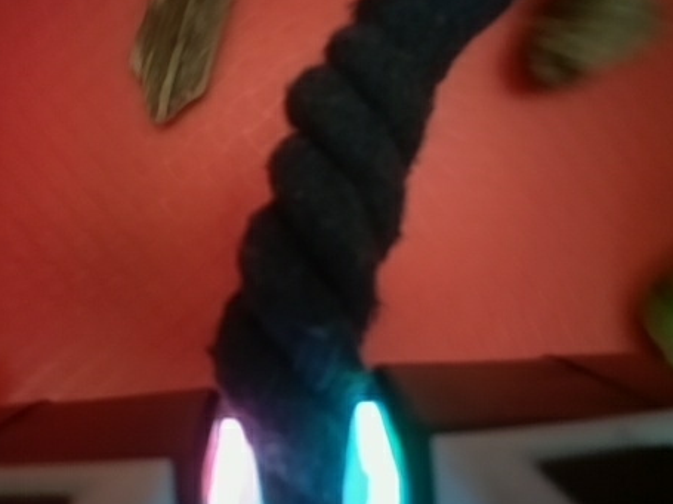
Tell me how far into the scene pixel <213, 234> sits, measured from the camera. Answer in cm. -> around 14.6 cm
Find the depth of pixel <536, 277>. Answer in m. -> around 0.160 m
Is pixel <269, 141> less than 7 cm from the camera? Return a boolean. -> false
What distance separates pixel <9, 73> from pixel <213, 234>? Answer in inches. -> around 3.1 in
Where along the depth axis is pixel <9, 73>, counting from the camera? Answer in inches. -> around 5.3 in
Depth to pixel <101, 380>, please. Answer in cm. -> around 15.1 cm
